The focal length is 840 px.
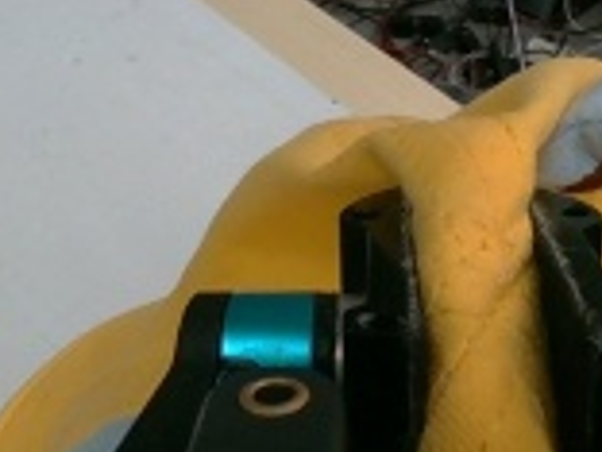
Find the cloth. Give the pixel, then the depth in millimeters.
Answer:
(488,334), 87 millimeters

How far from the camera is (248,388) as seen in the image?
0.070 metres

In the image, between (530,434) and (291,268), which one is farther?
(291,268)

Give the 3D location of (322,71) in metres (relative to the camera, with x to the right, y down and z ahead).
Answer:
(0.014, -0.095, 0.516)

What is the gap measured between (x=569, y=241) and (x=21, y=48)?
0.456 m

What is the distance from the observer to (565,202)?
0.336ft

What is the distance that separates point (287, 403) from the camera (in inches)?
2.69

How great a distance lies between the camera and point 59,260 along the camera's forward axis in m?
0.398

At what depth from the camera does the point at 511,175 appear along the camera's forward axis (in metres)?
0.110

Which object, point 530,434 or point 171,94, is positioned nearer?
point 530,434

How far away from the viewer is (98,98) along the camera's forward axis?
0.470m

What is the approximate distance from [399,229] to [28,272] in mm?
323

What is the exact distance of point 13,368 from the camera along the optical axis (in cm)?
36.0

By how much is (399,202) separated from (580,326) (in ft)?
0.126

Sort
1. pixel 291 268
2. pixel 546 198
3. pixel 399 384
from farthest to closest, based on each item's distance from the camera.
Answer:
pixel 291 268
pixel 546 198
pixel 399 384

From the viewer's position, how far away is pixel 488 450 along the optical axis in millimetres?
80

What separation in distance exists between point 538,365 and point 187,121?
392 millimetres

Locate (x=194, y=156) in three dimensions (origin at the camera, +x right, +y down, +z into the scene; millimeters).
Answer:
(-54, -36, 445)
